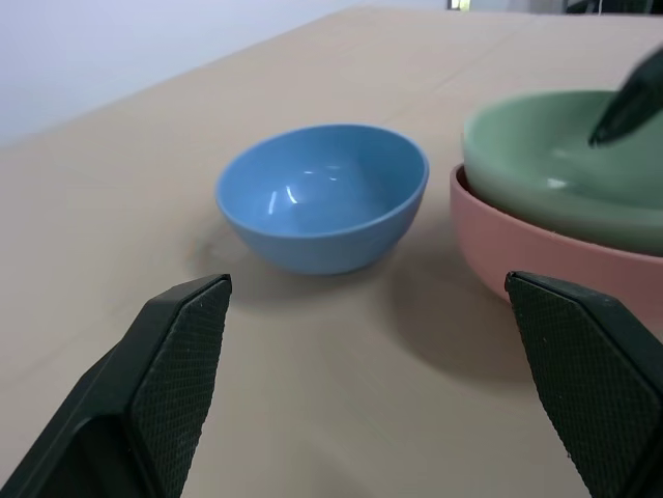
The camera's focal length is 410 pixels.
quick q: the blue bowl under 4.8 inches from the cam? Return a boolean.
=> false
